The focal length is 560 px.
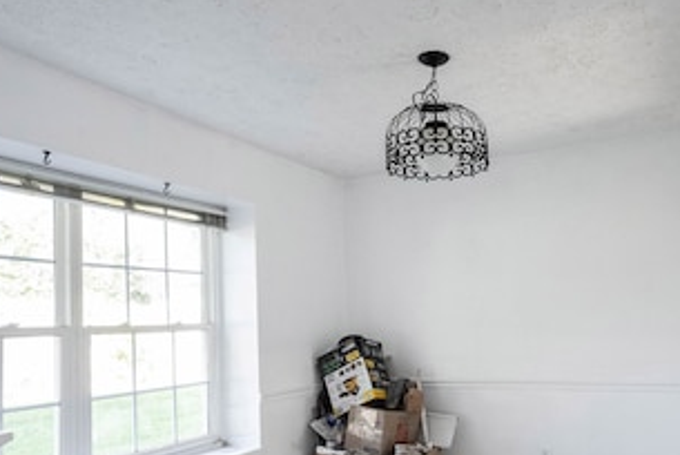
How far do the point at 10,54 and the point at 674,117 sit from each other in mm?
3299

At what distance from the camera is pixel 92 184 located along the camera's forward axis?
322 cm

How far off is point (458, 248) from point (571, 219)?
86 cm

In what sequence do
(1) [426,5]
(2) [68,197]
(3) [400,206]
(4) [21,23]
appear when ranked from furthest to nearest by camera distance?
(3) [400,206] > (2) [68,197] > (4) [21,23] > (1) [426,5]

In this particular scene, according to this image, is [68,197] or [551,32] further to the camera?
[68,197]

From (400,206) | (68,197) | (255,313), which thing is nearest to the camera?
(68,197)

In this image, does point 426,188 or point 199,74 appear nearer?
point 199,74

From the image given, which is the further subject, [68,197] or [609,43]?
[68,197]

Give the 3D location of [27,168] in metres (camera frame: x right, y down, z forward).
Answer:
(-1.34, -0.23, 2.96)

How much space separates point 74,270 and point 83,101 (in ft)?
2.69

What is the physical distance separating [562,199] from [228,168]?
217 centimetres

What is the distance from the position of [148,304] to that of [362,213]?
174cm

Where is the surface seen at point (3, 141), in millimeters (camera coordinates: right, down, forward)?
(-1313, -315, 2735)

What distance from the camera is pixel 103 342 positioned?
320cm

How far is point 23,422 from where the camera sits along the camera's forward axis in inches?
111

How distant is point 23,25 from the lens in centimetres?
257

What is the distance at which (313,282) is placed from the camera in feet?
13.7

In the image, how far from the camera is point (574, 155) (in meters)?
3.67

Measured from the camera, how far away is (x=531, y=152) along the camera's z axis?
3.82 metres

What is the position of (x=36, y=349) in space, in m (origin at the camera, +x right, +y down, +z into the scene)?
(-1.36, 0.60, 2.94)

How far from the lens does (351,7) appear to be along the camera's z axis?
7.30 feet

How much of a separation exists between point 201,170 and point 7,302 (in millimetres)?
1150

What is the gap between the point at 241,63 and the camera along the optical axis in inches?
108
